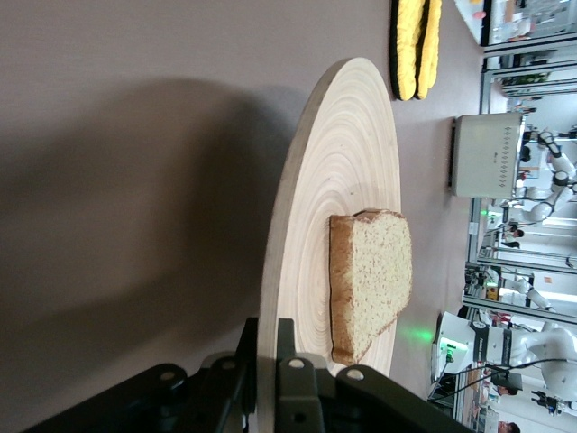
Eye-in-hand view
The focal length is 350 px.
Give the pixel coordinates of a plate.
(347, 171)
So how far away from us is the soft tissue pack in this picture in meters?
not in frame
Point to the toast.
(371, 280)
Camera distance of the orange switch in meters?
orange switch not visible
